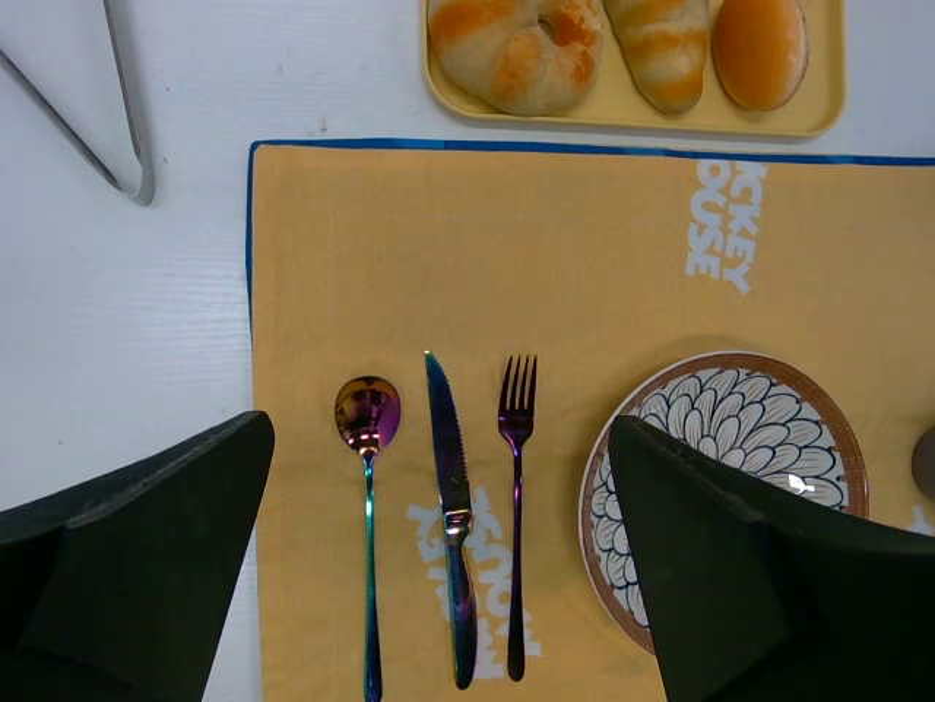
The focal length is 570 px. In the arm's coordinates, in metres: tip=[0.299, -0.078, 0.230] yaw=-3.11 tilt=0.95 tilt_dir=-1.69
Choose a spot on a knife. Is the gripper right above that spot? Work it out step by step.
Knife: pixel (446, 435)
Spot straight below the gripper: (387, 405)
Gap right in the picture ≈ 0.039 m
Gap up in the picture ≈ -0.019 m
Picture right, in the arm's axes = (cos(yaw), sin(yaw)) = (cos(-3.11), sin(-3.11)) = (-1.000, -0.032)
Picture up, in the arm's axes = (-sin(yaw), cos(yaw)) = (0.032, -1.000)
Move = gap right × picture right + gap up × picture up = 0.039 × (-1.000, -0.032) + (-0.019) × (0.032, -1.000) = (-0.040, 0.018) m
Target = tip + move = (0.299, -0.078) + (-0.040, 0.018) = (0.259, -0.060) m
Distance to move = √((-0.040)² + 0.018²) = 0.044 m
Lined up (within 0.02 m)? 0.044 ≥ 0.02, so no
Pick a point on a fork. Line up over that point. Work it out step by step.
Fork: pixel (517, 395)
Spot straight below the gripper: (387, 405)
Gap right in the picture ≈ 0.086 m
Gap up in the picture ≈ 0.006 m
Picture right, in the arm's axes = (cos(yaw), sin(yaw)) = (cos(-3.11), sin(-3.11)) = (-1.000, -0.032)
Picture up, in the arm's axes = (-sin(yaw), cos(yaw)) = (0.032, -1.000)
Move = gap right × picture right + gap up × picture up = 0.086 × (-1.000, -0.032) + 0.006 × (0.032, -1.000) = (-0.086, -0.009) m
Target = tip + move = (0.299, -0.078) + (-0.086, -0.009) = (0.213, -0.087) m
Distance to move = √((-0.086)² + (-0.009)²) = 0.086 m
Already lined up (within 0.02 m)? 0.086 ≥ 0.02, so no
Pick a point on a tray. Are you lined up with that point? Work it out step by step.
Tray: pixel (615, 103)
Spot straight below the gripper: (387, 405)
Gap right in the picture ≈ 0.152 m
Gap up in the picture ≈ 0.204 m
Picture right, in the arm's axes = (cos(yaw), sin(yaw)) = (cos(-3.11), sin(-3.11)) = (-1.000, -0.032)
Picture up, in the arm's axes = (-sin(yaw), cos(yaw)) = (0.032, -1.000)
Move = gap right × picture right + gap up × picture up = 0.152 × (-1.000, -0.032) + 0.204 × (0.032, -1.000) = (-0.145, -0.209) m
Target = tip + move = (0.299, -0.078) + (-0.145, -0.209) = (0.154, -0.287) m
Distance to move = √((-0.145)² + (-0.209)²) = 0.254 m
Lined up (within 0.02 m)? 0.254 ≥ 0.02, so no
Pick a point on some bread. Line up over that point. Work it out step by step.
Bread: pixel (523, 54)
Spot straight below the gripper: (387, 405)
Gap right in the picture ≈ 0.074 m
Gap up in the picture ≈ 0.205 m
Picture right, in the arm's axes = (cos(yaw), sin(yaw)) = (cos(-3.11), sin(-3.11)) = (-1.000, -0.032)
Picture up, in the arm's axes = (-sin(yaw), cos(yaw)) = (0.032, -1.000)
Move = gap right × picture right + gap up × picture up = 0.074 × (-1.000, -0.032) + 0.205 × (0.032, -1.000) = (-0.067, -0.207) m
Target = tip + move = (0.299, -0.078) + (-0.067, -0.207) = (0.232, -0.285) m
Distance to move = √((-0.067)² + (-0.207)²) = 0.218 m
Already lined up (within 0.02 m)? 0.218 ≥ 0.02, so no
